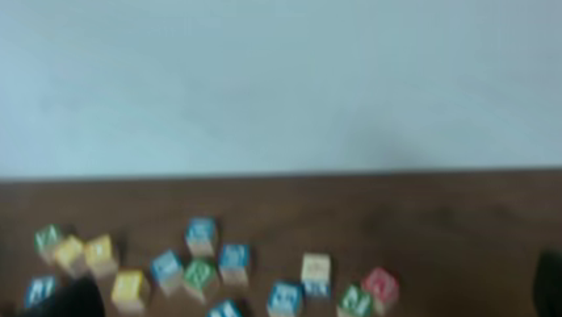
[request] Which is closer to where the photo was taken from, the point at <128, 175> or the point at <504, 268>? Answer in JSON.
[reply] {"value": "point at <504, 268>"}
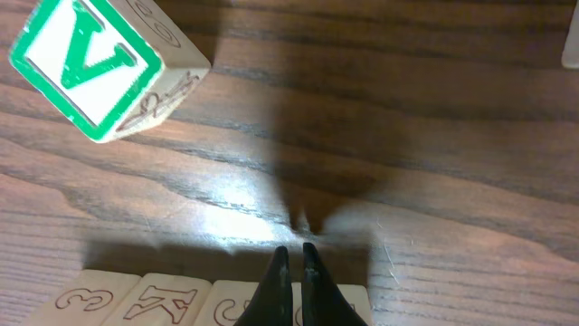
[request] Which is closer to where the photo was taken from, the point at <432, 252> or the point at <498, 29>? Answer in JSON.
[reply] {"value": "point at <498, 29>"}
